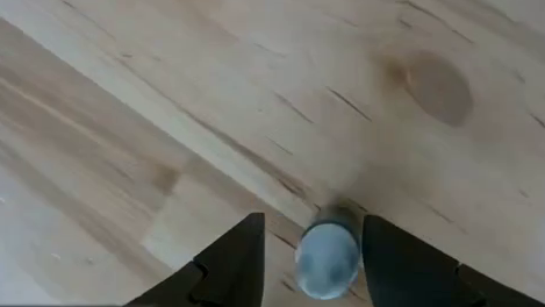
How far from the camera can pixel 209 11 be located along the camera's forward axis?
0.139 meters

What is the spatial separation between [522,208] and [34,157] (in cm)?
18.6

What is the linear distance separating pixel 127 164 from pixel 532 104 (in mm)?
145

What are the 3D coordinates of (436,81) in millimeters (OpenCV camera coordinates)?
(54, -24, 123)

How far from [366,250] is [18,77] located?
15.3cm

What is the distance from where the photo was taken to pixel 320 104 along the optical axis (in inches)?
5.19

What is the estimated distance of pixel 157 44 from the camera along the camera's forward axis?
0.144 m

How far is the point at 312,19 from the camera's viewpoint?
0.131 meters

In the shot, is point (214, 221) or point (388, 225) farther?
point (214, 221)

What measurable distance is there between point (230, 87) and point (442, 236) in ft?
0.298

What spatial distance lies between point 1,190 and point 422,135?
0.172 metres

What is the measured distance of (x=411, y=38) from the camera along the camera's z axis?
124 millimetres

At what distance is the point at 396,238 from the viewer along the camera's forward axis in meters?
0.087

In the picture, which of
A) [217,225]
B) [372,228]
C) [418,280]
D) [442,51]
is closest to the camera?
[418,280]

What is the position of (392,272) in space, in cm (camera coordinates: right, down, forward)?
(2.7, 2.7, 8.3)

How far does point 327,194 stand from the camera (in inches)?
5.23

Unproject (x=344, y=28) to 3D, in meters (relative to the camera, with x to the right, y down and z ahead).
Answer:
(0.025, -0.042, 0.129)

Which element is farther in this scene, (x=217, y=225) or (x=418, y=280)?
(x=217, y=225)

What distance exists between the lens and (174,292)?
0.201 ft

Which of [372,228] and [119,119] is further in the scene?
[119,119]

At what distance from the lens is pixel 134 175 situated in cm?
14.9

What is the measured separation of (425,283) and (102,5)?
14.7 centimetres

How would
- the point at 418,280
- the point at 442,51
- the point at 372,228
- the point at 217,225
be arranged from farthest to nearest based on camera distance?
1. the point at 217,225
2. the point at 442,51
3. the point at 372,228
4. the point at 418,280
